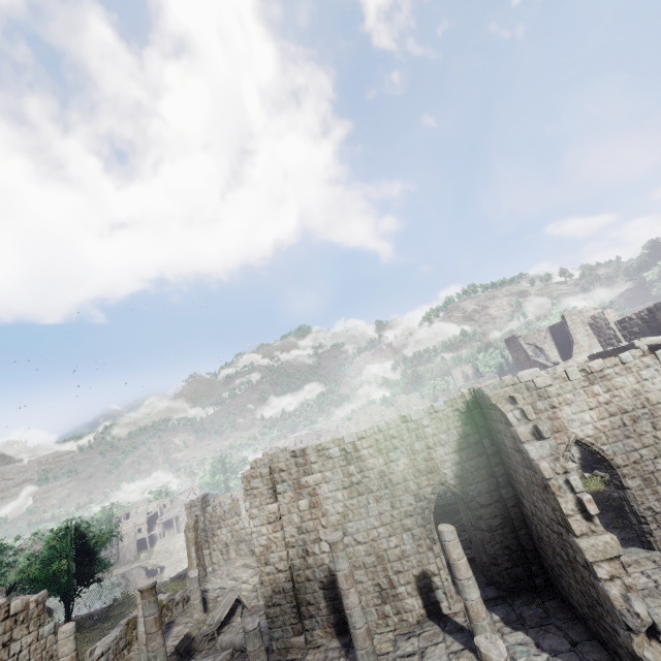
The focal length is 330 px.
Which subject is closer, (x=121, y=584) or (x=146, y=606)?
(x=146, y=606)

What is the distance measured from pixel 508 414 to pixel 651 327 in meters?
19.1

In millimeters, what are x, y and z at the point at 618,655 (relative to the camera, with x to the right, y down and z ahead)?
(6667, 7528, 7660)

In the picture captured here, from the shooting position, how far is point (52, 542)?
27797mm

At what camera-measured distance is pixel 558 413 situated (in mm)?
12719

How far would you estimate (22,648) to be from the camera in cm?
1245

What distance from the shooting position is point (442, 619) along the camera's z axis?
11.6 metres

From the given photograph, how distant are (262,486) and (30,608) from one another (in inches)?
394

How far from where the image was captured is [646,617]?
21.5 ft

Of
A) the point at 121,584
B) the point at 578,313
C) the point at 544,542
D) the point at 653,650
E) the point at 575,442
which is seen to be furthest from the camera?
the point at 121,584

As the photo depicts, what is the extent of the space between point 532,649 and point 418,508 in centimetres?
474

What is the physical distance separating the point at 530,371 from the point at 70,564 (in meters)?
36.2

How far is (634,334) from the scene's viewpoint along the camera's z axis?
71.2 feet

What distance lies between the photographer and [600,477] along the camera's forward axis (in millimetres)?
18562

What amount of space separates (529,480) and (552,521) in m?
1.08

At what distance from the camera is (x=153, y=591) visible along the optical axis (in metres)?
11.5

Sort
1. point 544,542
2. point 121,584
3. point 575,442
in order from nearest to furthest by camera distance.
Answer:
point 544,542 → point 575,442 → point 121,584

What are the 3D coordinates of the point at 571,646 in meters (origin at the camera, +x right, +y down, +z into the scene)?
(6.41, 8.39, 8.79)

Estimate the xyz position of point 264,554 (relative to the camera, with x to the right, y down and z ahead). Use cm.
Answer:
(-265, 903, 1334)

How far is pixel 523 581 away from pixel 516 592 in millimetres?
415

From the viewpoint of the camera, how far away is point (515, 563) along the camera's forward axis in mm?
11844

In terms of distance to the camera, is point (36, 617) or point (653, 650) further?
point (36, 617)

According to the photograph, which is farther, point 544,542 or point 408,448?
point 408,448
